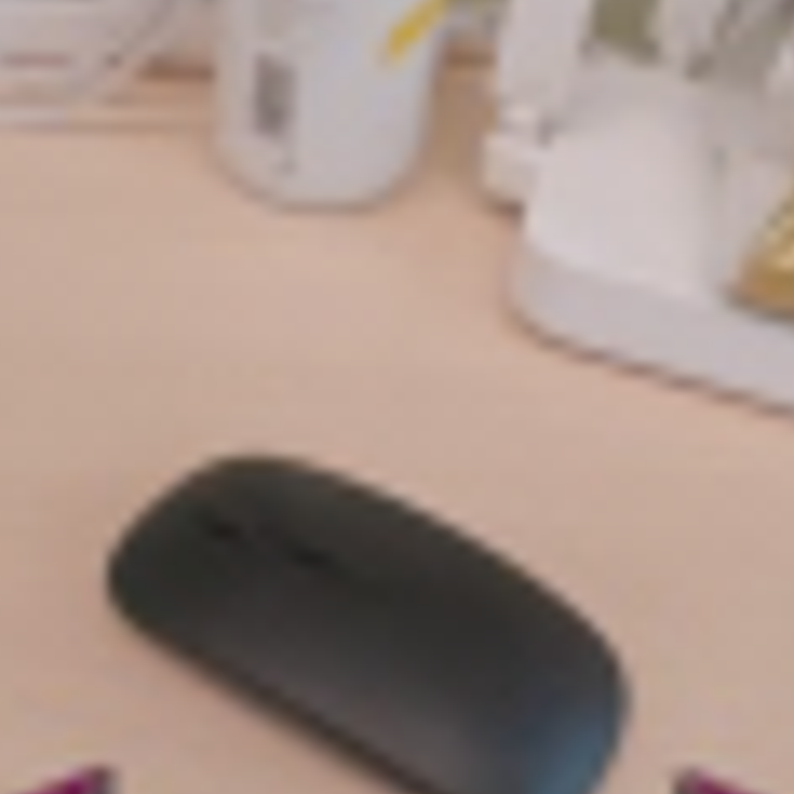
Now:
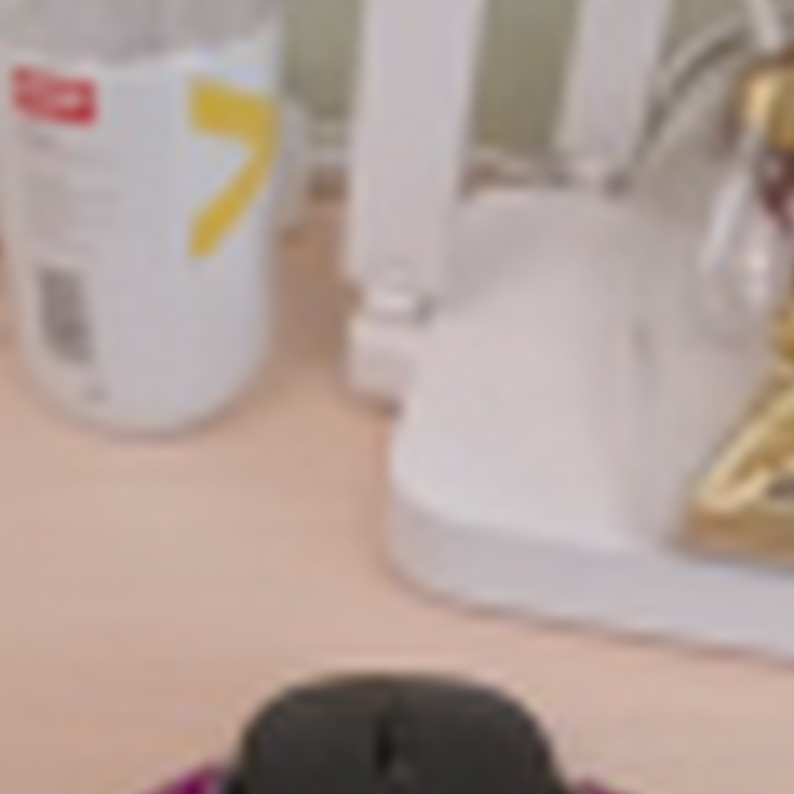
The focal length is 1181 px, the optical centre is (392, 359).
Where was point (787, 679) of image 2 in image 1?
out of view
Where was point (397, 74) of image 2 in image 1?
out of view
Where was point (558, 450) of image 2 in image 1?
[648, 234]
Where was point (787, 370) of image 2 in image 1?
out of view
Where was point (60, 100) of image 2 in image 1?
out of view
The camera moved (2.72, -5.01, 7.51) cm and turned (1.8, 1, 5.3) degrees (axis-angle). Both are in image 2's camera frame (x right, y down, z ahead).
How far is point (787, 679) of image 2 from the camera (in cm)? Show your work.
In image 1: out of view, so can't triangulate
Depth ≈ 24.4 cm
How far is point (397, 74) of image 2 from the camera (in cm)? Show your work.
In image 1: out of view, so can't triangulate
Depth ≈ 23.9 cm
